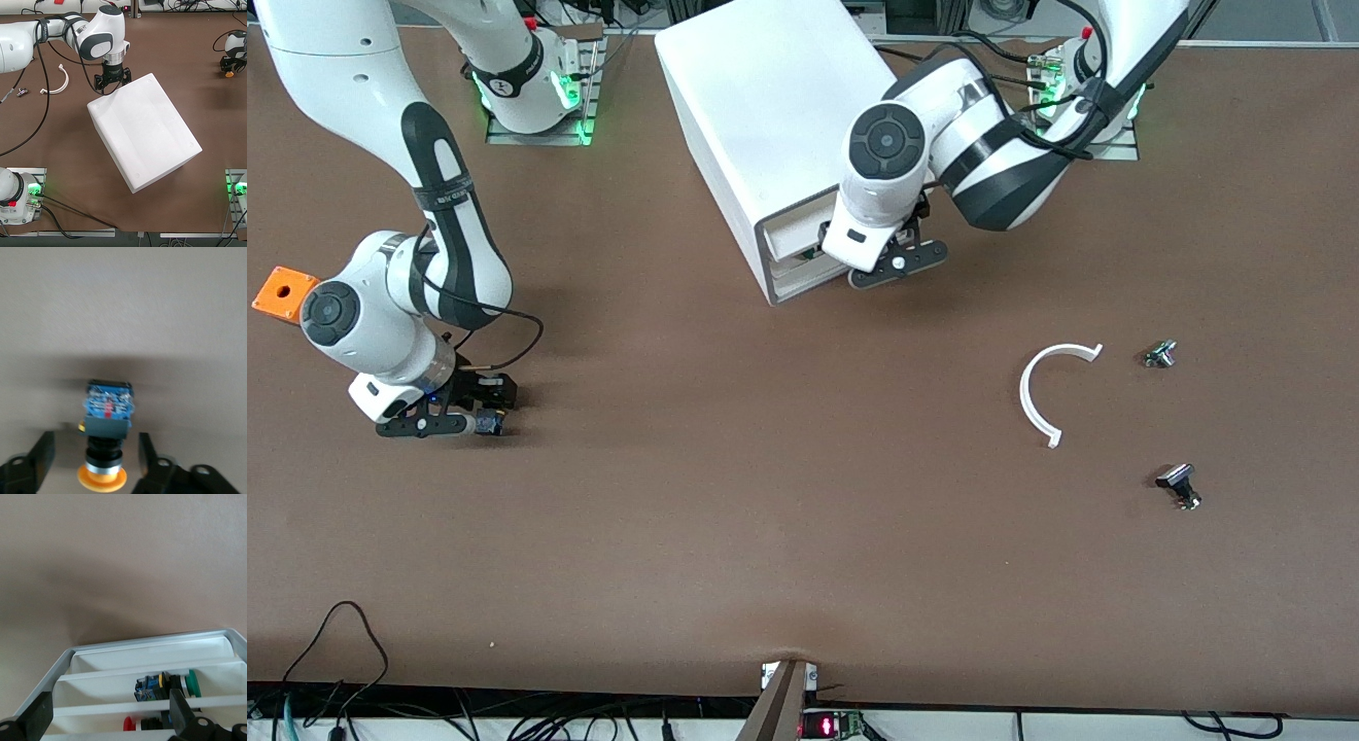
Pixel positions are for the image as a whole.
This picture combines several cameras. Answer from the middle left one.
sideways alignment to the button at [102, 472]: Right: 0.4 centimeters
